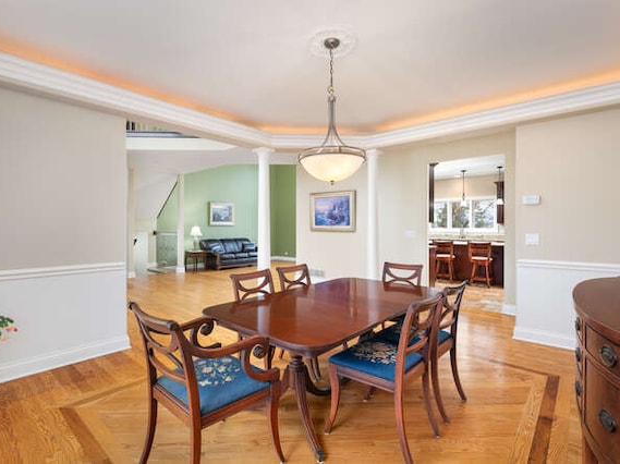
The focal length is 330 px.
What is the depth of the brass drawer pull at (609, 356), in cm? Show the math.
Opposite edges: (609, 346), (609, 367)
Actual size ≈ 6.3 cm
Size in pixels = 367 − 346 = 21 px
Distance = focal length × actual size ÷ size in pixels = 330 × 6.3 ÷ 21 = 99.0 cm
